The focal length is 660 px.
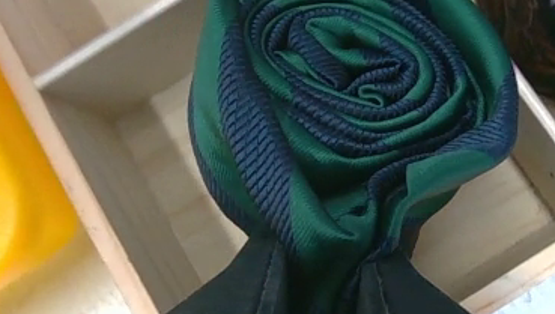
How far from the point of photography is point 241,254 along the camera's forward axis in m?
0.121

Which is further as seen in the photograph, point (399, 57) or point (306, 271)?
point (399, 57)

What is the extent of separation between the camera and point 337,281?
0.119 meters

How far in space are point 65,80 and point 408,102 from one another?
0.100m

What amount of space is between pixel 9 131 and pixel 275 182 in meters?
0.090

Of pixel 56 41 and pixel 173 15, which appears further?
pixel 56 41

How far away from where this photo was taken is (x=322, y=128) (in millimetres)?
131

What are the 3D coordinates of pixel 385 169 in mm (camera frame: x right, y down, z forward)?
(21, 2, 124)

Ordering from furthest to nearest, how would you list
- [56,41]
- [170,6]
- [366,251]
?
[56,41]
[170,6]
[366,251]

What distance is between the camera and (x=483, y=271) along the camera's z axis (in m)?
0.194

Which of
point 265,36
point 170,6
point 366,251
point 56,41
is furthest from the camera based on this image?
point 56,41

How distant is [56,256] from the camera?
8.96 inches

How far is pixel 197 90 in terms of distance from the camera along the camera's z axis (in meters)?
0.141

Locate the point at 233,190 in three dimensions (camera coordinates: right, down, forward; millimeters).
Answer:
(-8, 7, 133)

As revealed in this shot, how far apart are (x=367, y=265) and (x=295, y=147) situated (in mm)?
28

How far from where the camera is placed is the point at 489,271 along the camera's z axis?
0.626ft

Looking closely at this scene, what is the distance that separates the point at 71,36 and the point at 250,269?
15.3cm

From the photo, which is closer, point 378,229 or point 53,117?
point 378,229

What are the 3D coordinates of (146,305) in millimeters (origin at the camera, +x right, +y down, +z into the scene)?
(-33, 38, 170)

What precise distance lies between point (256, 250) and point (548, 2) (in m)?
0.086

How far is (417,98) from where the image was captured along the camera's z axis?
137mm

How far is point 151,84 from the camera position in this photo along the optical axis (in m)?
0.216
